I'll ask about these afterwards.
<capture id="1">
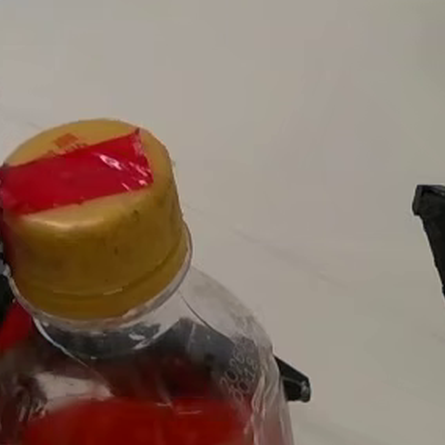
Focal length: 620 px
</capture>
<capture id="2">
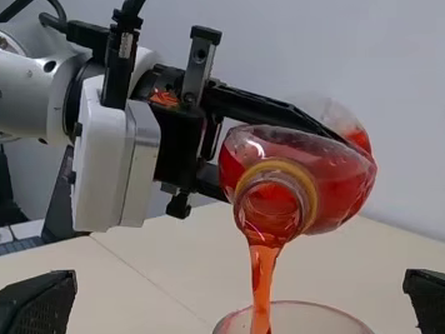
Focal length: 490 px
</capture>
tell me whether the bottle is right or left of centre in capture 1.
left
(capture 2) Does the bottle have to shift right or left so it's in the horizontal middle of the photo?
left
